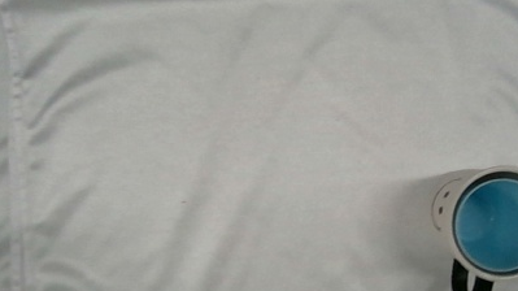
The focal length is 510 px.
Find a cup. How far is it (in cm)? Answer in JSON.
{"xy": [492, 212], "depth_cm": 48.2}
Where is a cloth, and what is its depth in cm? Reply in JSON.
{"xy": [212, 138], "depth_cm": 49.6}
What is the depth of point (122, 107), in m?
0.496
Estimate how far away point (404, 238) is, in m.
0.496
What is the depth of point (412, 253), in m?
0.496
